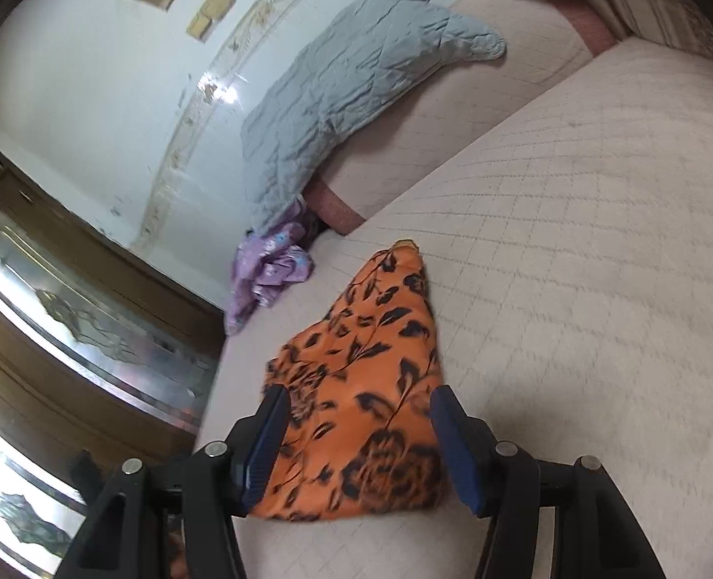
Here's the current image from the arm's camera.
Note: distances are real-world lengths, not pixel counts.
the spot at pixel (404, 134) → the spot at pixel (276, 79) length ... 48 cm.
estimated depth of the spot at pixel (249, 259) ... 70 cm.
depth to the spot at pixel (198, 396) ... 109 cm.
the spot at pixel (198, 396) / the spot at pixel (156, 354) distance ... 25 cm.
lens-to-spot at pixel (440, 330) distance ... 30 cm.
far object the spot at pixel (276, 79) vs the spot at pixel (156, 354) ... The spot at pixel (156, 354).
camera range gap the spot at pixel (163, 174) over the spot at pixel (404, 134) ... 42 cm.
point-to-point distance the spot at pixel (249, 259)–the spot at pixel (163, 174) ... 66 cm.
